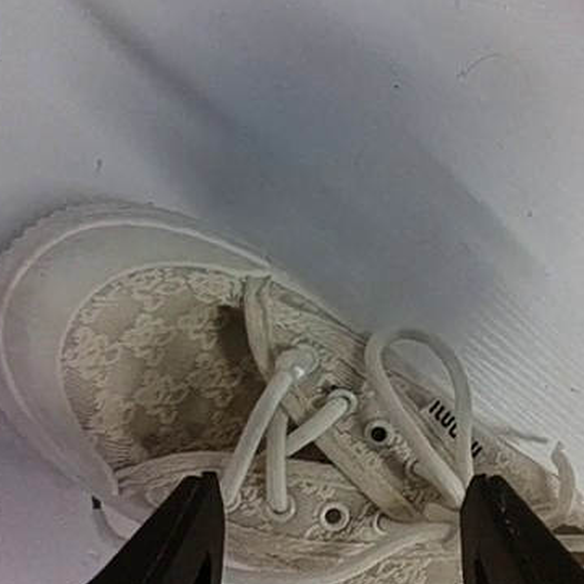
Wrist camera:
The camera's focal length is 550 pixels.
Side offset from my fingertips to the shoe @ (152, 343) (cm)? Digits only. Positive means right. -5.7
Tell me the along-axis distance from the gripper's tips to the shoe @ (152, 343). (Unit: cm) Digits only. 5.6
